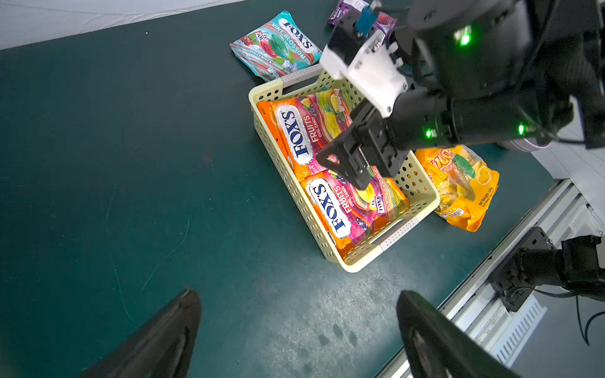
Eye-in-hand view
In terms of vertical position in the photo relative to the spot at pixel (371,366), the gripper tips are further up.
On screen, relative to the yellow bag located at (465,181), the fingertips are lower.
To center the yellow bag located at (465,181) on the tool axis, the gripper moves 318 millimetres to the right and 93 millimetres down.
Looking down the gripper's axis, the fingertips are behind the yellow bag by 299 millimetres.
